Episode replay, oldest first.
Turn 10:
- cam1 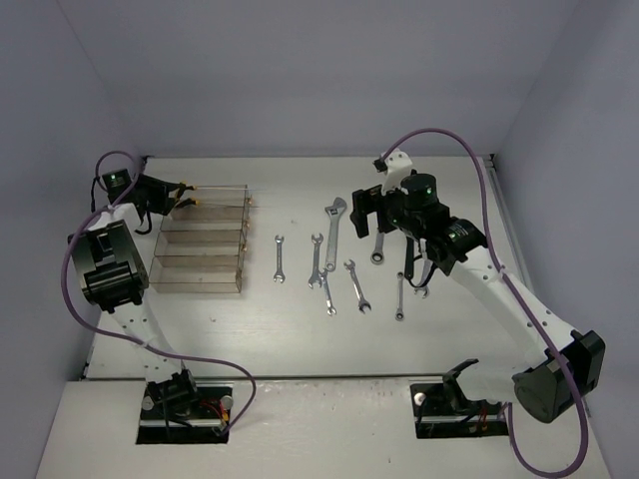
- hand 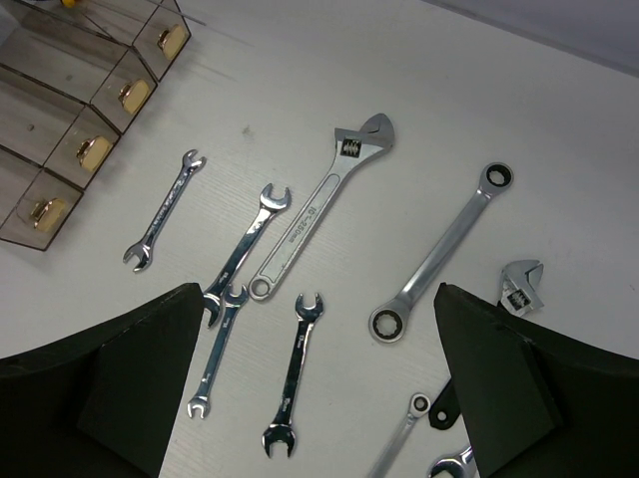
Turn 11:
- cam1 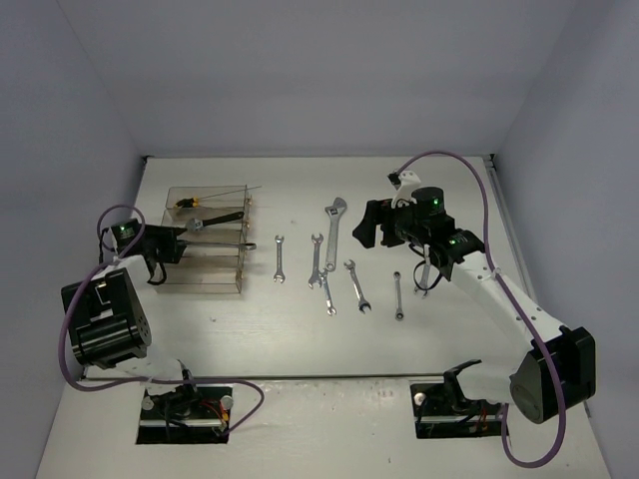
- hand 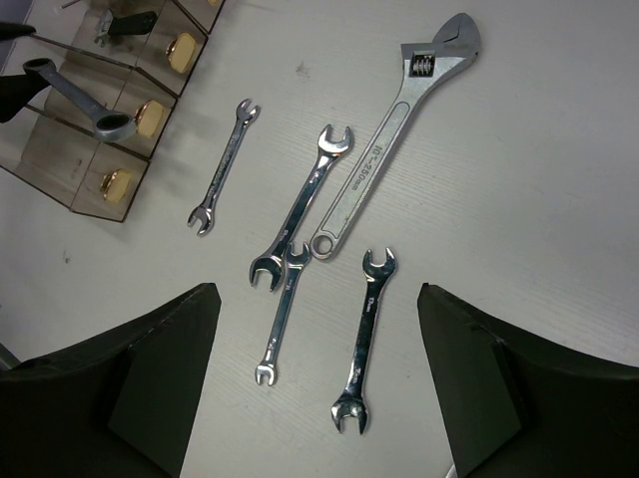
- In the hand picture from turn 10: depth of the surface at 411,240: 40.9 cm.
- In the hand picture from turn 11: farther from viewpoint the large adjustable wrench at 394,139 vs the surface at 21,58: The surface at 21,58.
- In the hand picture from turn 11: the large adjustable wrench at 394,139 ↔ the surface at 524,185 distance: 11.1 cm.
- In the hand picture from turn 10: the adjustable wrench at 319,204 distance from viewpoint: 42.0 cm.
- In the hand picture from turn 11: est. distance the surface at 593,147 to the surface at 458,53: 12.9 cm.
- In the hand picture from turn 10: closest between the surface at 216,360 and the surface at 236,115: The surface at 216,360.
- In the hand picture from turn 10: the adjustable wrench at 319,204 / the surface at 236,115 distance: 15.1 cm.
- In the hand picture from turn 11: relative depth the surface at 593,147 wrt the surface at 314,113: -8.9 cm.
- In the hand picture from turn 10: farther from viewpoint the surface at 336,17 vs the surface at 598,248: The surface at 336,17.
